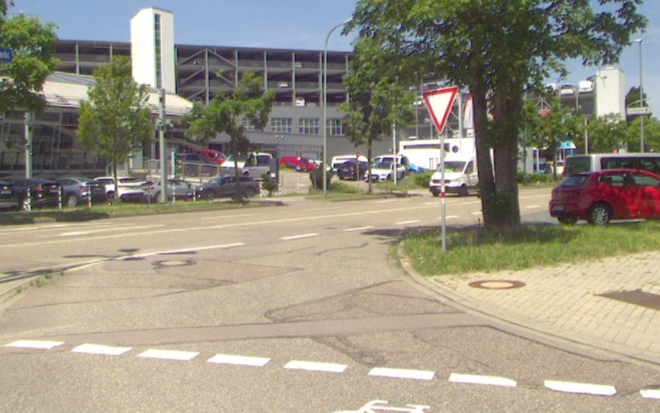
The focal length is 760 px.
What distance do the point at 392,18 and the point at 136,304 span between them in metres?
8.09

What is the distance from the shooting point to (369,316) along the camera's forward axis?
28.3 ft

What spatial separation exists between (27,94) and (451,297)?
2141 cm

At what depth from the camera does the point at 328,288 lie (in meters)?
10.8

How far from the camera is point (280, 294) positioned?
33.6 feet

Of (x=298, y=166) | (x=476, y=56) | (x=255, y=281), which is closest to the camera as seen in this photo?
(x=255, y=281)

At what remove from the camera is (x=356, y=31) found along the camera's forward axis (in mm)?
17797

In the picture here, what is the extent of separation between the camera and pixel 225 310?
885 centimetres

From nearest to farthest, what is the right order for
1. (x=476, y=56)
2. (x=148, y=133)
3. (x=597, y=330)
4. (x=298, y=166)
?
(x=597, y=330) < (x=476, y=56) < (x=148, y=133) < (x=298, y=166)

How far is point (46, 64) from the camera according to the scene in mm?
23894

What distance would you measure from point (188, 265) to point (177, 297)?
10.9 feet

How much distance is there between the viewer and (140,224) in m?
24.1

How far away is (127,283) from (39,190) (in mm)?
25867

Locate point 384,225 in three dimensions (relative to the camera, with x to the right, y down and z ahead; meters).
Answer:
(1.62, 0.56, 23.18)

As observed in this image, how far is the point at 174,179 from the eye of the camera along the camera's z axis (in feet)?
161

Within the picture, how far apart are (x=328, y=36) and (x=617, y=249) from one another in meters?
28.7

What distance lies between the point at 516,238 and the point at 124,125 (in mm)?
24357

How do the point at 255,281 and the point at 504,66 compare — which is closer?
the point at 255,281

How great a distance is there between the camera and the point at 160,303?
9356 mm

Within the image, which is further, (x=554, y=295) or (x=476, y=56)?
(x=476, y=56)

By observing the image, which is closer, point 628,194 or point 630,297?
point 630,297

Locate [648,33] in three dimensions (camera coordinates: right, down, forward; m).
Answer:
(6.46, -3.39, 15.80)

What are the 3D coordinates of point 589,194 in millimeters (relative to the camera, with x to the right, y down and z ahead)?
(6529, -308, 19659)
